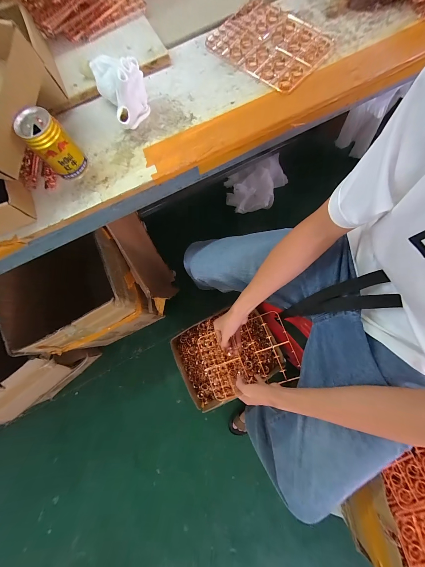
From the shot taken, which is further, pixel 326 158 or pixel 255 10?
pixel 326 158

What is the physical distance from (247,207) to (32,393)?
3.752 feet

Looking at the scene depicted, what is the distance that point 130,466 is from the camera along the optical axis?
35.96 inches

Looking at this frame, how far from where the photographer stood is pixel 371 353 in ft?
1.206

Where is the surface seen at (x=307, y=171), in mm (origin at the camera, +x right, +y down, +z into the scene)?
(482, -569, 1053)

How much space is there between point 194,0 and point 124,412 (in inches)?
55.94

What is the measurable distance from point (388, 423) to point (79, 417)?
1.171 metres

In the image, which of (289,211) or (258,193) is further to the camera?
(289,211)

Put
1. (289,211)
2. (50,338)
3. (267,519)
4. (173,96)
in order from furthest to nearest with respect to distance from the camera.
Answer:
(289,211) → (267,519) → (50,338) → (173,96)

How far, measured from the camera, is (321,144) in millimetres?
953

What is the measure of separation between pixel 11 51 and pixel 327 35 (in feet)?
1.929

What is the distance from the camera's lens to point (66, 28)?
44.9cm

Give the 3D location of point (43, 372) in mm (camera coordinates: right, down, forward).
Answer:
(-579, 307, 712)

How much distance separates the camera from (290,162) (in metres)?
1.013

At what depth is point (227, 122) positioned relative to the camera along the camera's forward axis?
0.415 metres

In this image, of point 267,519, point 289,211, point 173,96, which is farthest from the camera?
point 289,211

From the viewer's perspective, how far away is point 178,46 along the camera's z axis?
0.452 meters

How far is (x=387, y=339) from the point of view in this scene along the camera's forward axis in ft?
1.174

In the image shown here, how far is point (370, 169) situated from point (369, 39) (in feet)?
1.398

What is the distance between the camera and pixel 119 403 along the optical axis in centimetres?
96.8

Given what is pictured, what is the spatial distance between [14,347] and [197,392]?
0.586 meters

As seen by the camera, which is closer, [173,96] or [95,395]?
[173,96]

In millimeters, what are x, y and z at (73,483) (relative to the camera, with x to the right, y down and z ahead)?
(-600, 863, 896)
